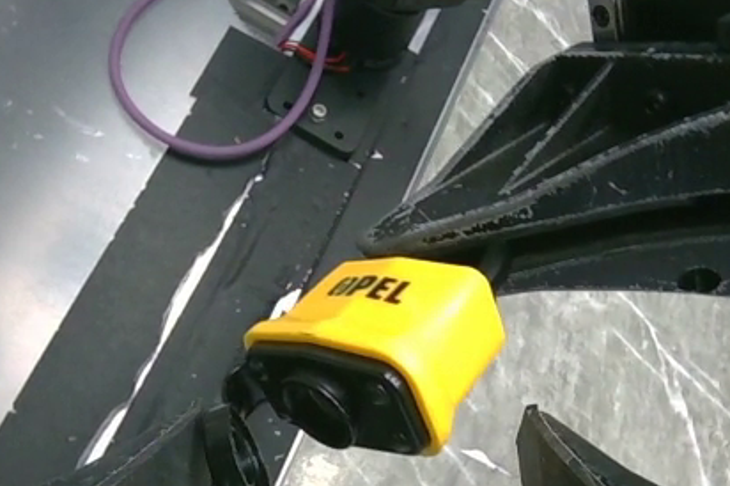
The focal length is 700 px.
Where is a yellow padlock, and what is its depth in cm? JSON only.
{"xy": [371, 362], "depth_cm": 13.5}
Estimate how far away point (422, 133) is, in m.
0.526
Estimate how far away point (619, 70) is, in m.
0.176
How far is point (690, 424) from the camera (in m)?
0.544
